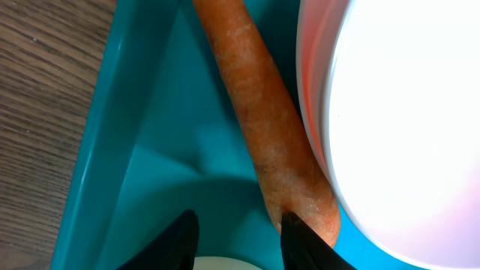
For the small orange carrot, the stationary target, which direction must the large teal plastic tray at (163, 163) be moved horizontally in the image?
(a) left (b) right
b

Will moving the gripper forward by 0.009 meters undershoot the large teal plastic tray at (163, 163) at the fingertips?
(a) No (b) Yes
b

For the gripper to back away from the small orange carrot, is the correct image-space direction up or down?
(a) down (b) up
a

